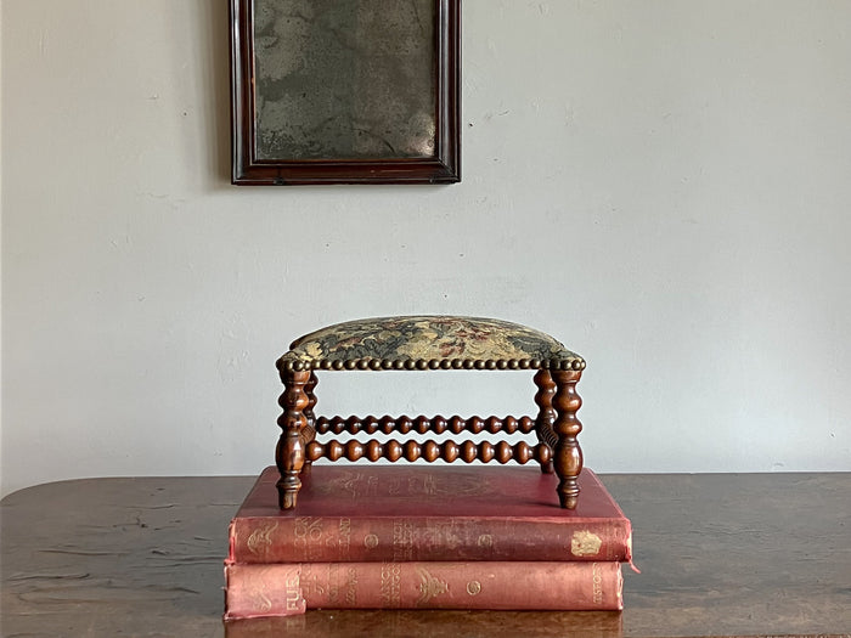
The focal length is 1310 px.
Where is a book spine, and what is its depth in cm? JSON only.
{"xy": [422, 587], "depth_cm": 95.3}
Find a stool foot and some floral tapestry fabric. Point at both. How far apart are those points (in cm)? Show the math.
Stool foot: pixel (291, 435), depth ≈ 98.6 cm
Floral tapestry fabric: pixel (428, 340), depth ≈ 99.4 cm
Offset across the image ≈ 12.6 cm
Depth offset = 99.4 - 98.6 = 0.8 cm
Total distance = √(offset across the image² + depth offset²) = √(12.6² + 0.8²) = 12.6 cm
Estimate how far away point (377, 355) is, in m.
0.991
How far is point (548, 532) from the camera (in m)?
0.955
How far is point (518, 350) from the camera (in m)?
0.994
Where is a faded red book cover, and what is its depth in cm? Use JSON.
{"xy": [428, 519], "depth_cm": 95.9}
